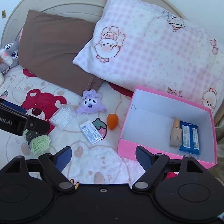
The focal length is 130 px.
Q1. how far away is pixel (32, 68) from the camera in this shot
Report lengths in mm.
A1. 598 millimeters

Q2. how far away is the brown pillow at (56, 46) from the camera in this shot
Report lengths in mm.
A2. 510 millimeters

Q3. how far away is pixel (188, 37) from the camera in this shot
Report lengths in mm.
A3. 373 millimeters

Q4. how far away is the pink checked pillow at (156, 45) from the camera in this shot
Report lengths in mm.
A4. 414 millimeters

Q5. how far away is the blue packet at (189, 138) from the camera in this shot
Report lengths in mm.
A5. 384 millimeters

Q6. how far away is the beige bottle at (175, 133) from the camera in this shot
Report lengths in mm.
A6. 382 millimeters

